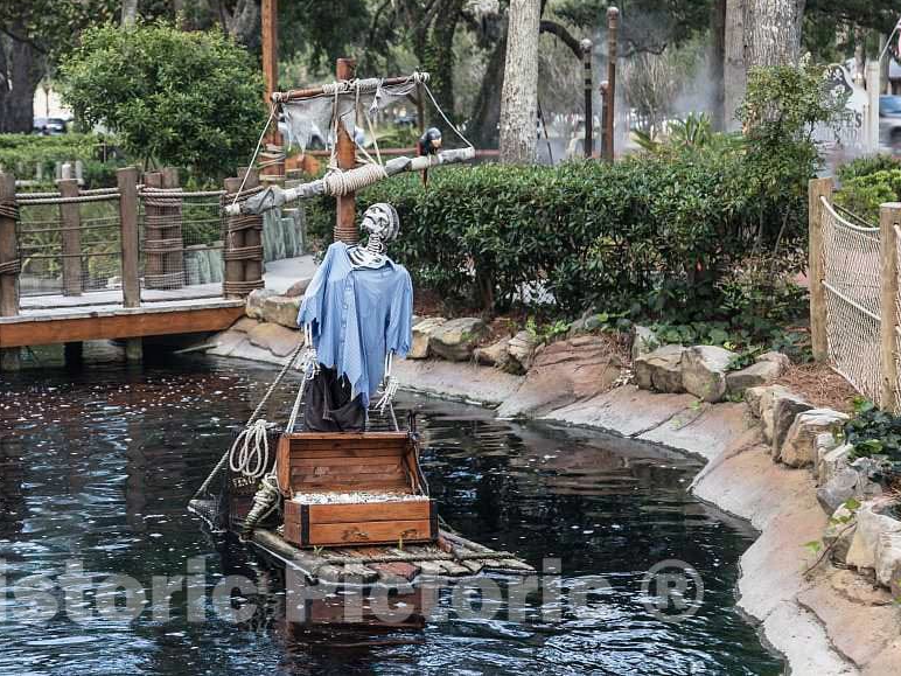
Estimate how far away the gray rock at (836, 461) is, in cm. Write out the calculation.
Edges: (815, 472), (852, 450)
Physical size ≈ 28.1 cm
Size in pixels = √((852 - 815)² + (472 - 450)²) = 43 px
Focal length ≈ 1560 px
Distance from the camera = focal length × physical size / size in pixels = 1560 × 28.1 / 43 = 1019.4 cm
